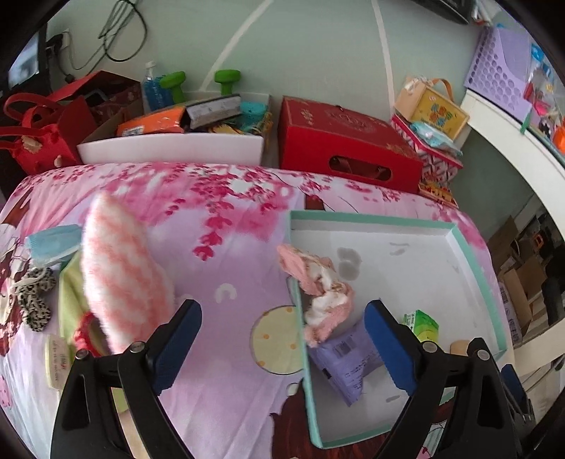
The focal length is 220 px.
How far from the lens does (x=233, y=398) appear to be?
5.60 inches

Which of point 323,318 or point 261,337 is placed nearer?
point 323,318

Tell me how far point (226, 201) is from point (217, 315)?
15.0cm

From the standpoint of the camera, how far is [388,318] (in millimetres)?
88

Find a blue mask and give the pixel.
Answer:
(53, 242)

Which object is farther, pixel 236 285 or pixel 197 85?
pixel 197 85

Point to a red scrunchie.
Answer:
(85, 332)

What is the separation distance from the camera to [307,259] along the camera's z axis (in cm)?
17.5

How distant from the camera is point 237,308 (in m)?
0.20

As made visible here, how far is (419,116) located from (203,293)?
26.33 inches

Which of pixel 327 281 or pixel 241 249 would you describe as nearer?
pixel 327 281

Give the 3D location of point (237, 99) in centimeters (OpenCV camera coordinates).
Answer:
(-9.8, -31.8, 39.6)

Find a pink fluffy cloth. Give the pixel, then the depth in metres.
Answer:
(318, 286), 0.168 metres

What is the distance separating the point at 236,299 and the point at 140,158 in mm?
327

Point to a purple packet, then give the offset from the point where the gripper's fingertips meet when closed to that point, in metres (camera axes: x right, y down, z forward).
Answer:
[346,364], offset (0.052, 0.062, 0.018)

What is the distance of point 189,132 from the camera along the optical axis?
309mm

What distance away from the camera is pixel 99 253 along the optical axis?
0.11 meters

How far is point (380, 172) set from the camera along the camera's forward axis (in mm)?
425

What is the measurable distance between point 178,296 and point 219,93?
0.58 metres

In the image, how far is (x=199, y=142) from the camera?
0.32 metres

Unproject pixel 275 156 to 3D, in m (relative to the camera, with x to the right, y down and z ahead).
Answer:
(-0.013, -0.198, 0.473)

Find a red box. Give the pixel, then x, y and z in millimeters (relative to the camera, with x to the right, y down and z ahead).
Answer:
(346, 141), at (128, -200, 382)

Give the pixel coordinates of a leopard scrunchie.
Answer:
(34, 297)
